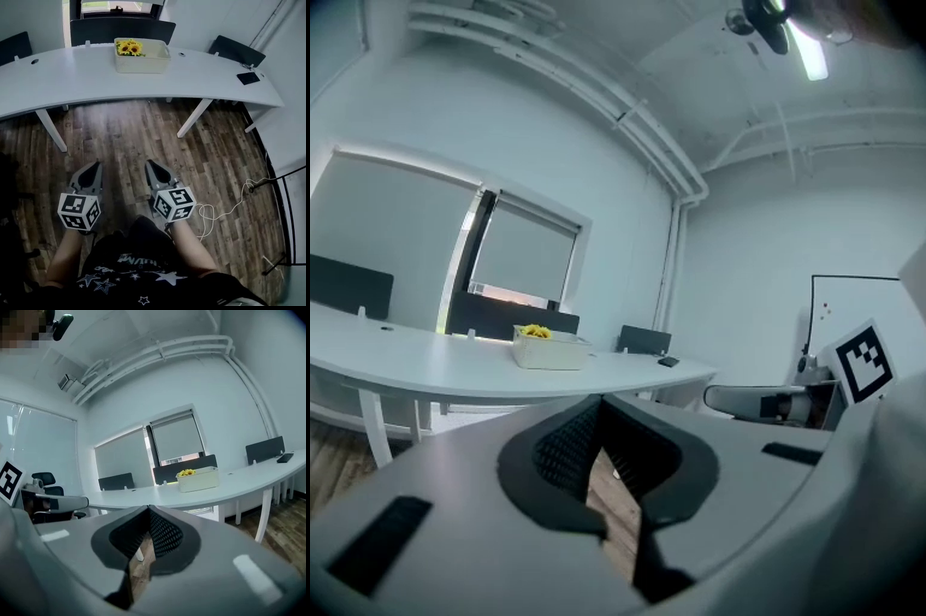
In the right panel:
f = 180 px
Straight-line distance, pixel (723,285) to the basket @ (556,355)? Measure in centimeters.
185.3 cm or so.
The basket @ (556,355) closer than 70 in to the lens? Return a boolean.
True
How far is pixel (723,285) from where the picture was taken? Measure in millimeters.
About 1861 mm.
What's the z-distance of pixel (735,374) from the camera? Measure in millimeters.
Roughly 1622 mm.
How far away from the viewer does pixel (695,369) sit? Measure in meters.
The depth is 1.530 m.
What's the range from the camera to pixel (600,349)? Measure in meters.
Roughly 1.539 m from the viewpoint.
